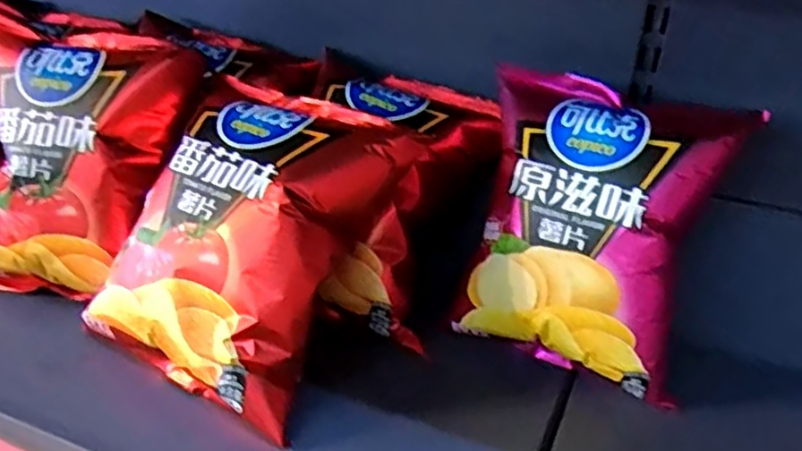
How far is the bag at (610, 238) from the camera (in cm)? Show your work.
Edges: (701, 104), (642, 400)
True size ≈ 18.6 cm
Apparent size = √((701 - 642)² + (400 - 104)²) = 302 px
Focal length ≈ 680 px
Distance from the camera = focal length · true size / apparent size = 680 · 18.6 / 302 = 41.9 cm
